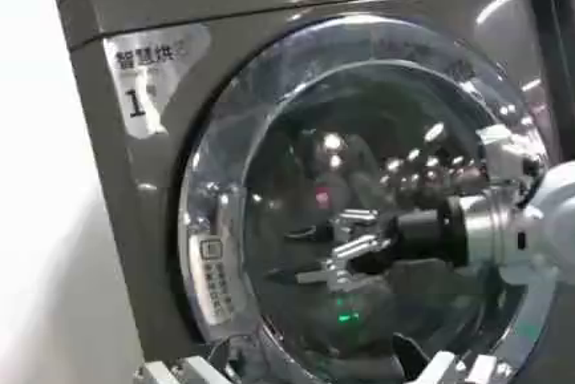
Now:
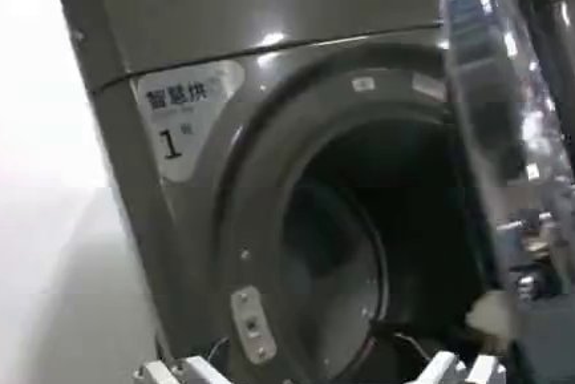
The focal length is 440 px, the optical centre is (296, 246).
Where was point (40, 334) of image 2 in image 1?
[58, 269]
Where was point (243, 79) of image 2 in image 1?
[210, 44]
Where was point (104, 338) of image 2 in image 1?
[115, 279]
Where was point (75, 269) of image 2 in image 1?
[92, 213]
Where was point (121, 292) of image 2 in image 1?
hidden
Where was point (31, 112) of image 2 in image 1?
[59, 60]
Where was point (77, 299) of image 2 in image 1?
[93, 241]
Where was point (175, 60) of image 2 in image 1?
[147, 22]
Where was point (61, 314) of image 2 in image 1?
[78, 253]
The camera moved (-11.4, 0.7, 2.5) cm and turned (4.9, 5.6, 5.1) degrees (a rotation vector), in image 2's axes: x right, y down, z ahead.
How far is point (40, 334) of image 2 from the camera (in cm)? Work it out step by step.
Match in image 1: (58, 269)
Lens distortion: small
With the camera's turn undone = (58, 269) rotated by (-4.9, -5.6, -5.1) degrees = (1, 334)
Shift in x = 1 - 40 = -39 px
Pixels from centre = 1 - 296 = -295 px
Depth = (focal length · move right - pixels from centre · move ahead) / shift = (440 · (-11.4) - (-295) · 2.5) / (-39) = (-5016 - (-737.5)) / (-39) = -4278.5 / (-39) = 109.7 cm
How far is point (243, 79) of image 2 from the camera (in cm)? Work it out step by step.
Match in image 1: (210, 44)
Lens distortion: small
With the camera's turn undone = (210, 44) rotated by (-4.9, -5.6, -5.1) degrees = (152, 94)
Shift in x = 152 - 243 = -91 px
Pixels from centre = 152 - 296 = -144 px
Depth = (focal length · move right - pixels from centre · move ahead) / shift = (440 · (-11.4) - (-144) · 2.5) / (-91) = (-5016 - (-360)) / (-91) = -4656 / (-91) = 51.2 cm
